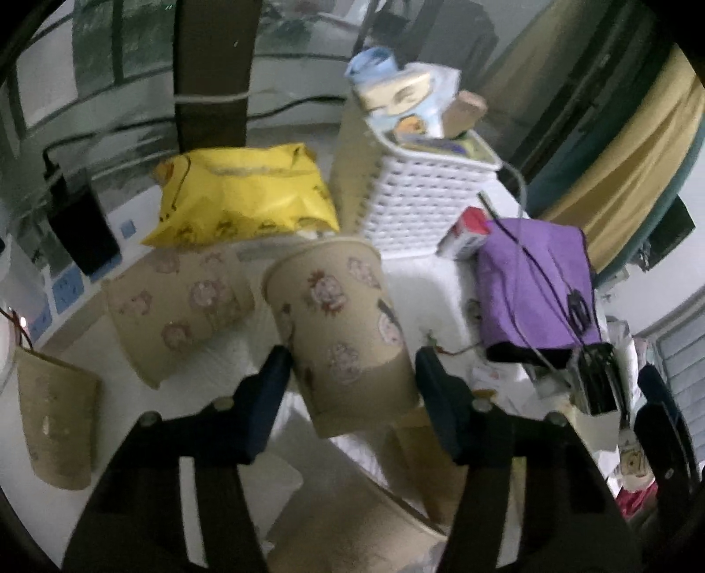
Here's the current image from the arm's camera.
**What's the grasp width for the tan paper cup in millimetres?**
49 millimeters

**Compute the depth of the white basket in camera coordinates. Answer in millimetres.**
It's about 175 millimeters away.

**What's the range from the camera to the small red-white box in millimetres?**
Roughly 217 millimeters.

**From the camera's point of view, is the yellow bag or the tan paper cup farther away?**
I think the yellow bag.

